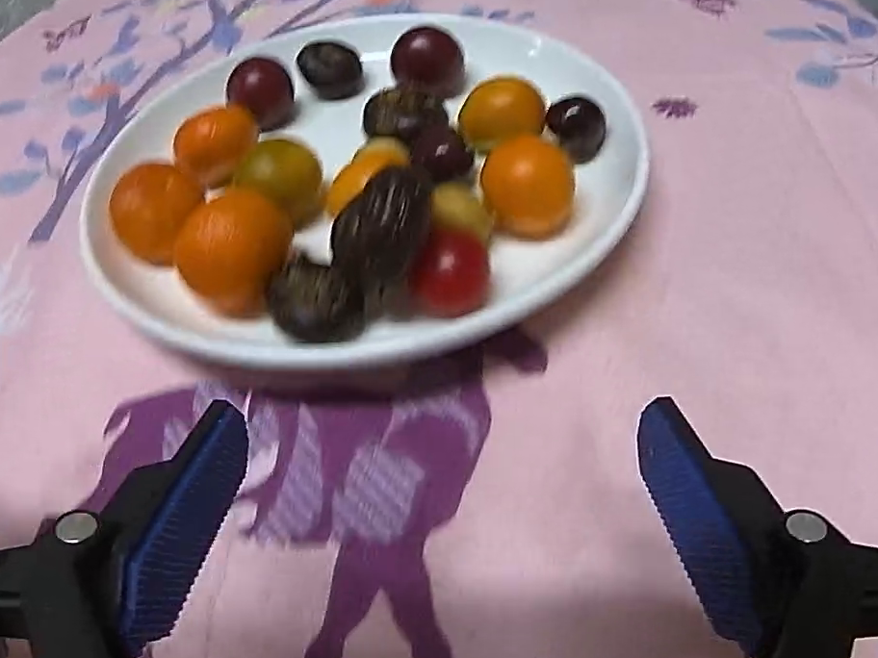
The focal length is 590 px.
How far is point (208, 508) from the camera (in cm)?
8.9
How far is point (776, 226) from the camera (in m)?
0.23
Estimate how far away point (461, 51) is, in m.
0.31
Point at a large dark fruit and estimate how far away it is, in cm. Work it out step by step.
Pixel: (427, 57)
Endpoints: (394, 47), (464, 72)
Apparent size = √((464 − 394)² + (72 − 47)²) = 74 px
Physical size ≈ 4.0 cm
Distance from the camera = focal length × physical size / apparent size = 590 × 4.0 / 74 = 31.9 cm
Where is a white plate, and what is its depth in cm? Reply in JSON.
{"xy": [529, 295], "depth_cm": 17.6}
